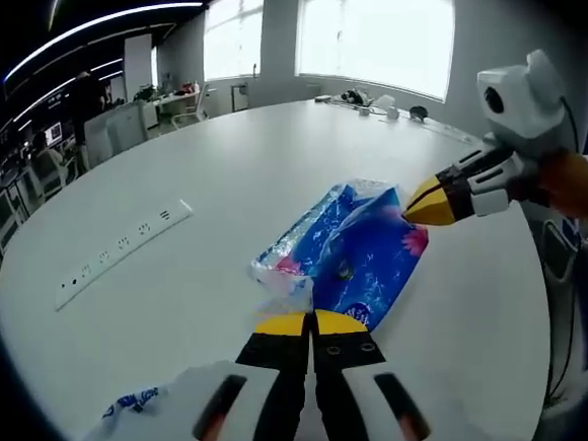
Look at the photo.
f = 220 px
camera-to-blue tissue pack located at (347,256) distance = 15.3 centimeters
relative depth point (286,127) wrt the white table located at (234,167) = 24.1 centimeters
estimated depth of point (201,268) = 22.4 centimeters
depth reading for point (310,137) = 58.1 centimeters
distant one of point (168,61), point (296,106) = point (168,61)
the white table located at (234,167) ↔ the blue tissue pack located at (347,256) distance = 33.9 centimeters
